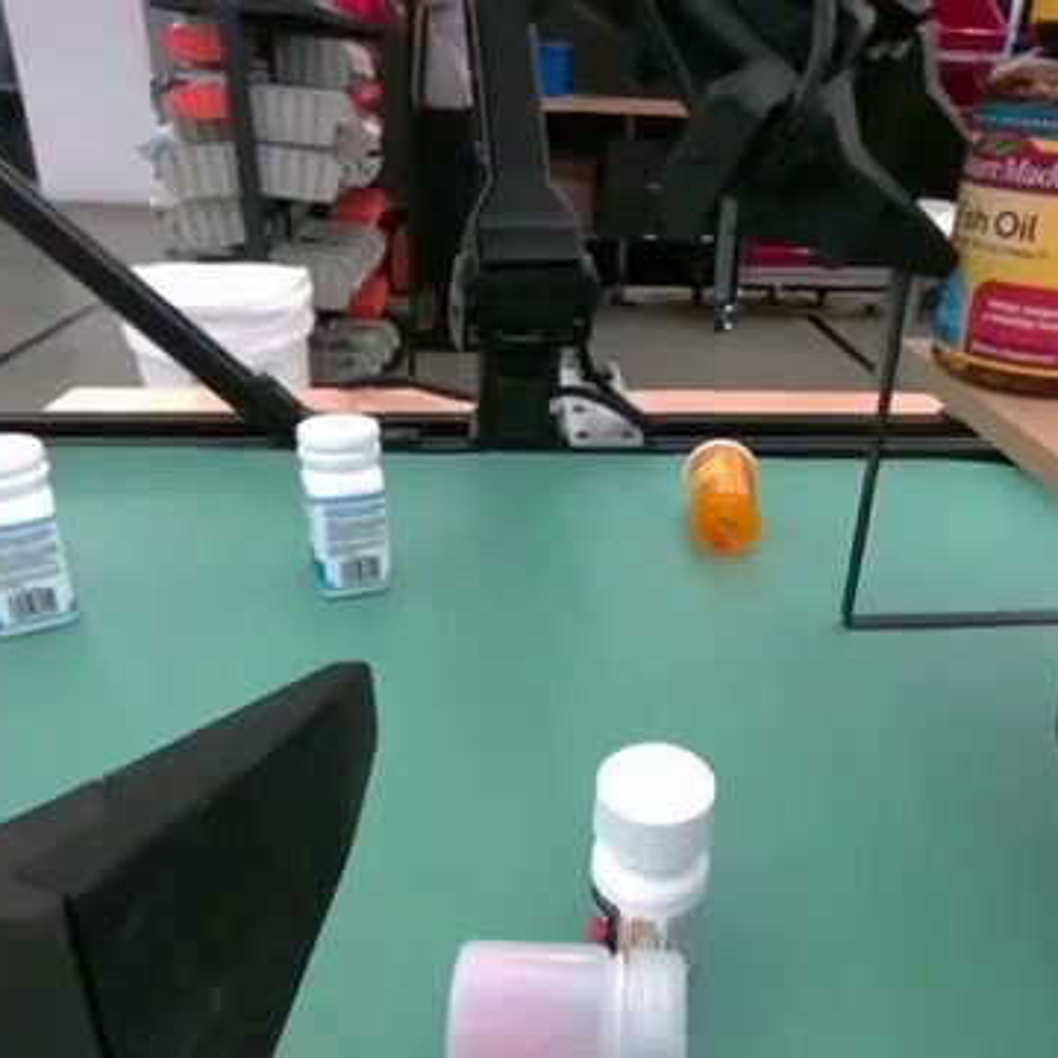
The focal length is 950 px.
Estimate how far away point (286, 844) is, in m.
0.085
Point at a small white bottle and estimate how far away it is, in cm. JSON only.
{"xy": [656, 789], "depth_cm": 26.7}
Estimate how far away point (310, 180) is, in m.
2.500
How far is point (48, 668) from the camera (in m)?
0.415
